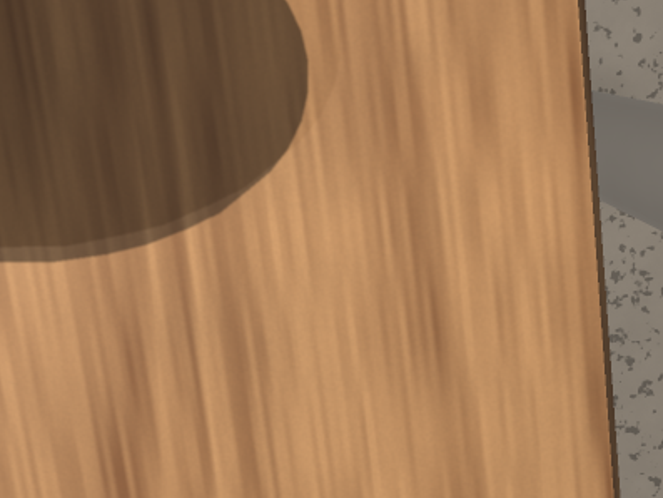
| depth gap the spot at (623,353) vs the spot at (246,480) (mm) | 788 |
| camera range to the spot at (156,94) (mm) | 162 |
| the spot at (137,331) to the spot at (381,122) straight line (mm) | 58 |
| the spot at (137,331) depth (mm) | 172 |
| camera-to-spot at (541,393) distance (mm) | 182 |
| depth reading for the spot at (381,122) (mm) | 167 |
